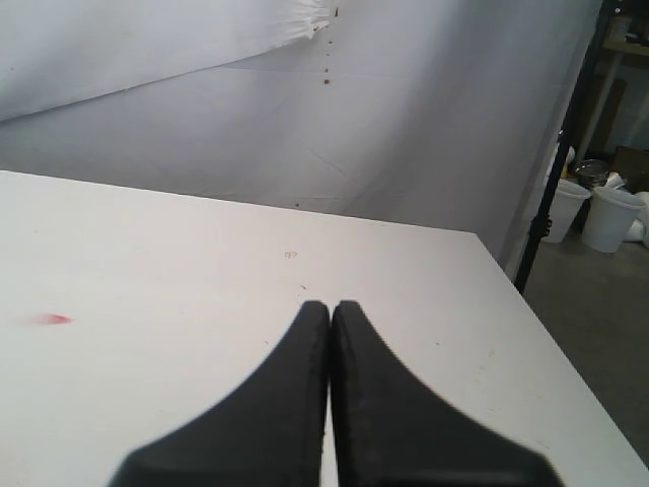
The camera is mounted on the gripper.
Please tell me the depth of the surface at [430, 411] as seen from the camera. 7.0 cm, roughly.
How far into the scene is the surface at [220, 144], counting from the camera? 96.0 cm.
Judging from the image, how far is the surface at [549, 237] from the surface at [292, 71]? About 225.4 cm, straight-line.
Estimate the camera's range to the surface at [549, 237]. Estimated at 273.5 cm.
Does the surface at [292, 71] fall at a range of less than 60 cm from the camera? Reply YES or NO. NO.
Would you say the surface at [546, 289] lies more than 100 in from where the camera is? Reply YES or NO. NO.
